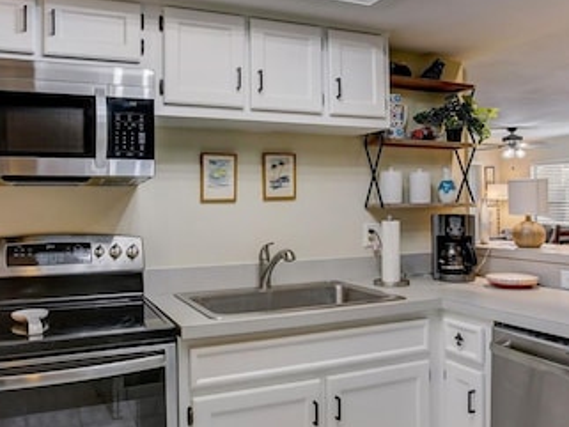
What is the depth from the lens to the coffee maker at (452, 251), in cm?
260.7
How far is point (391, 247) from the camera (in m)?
2.525
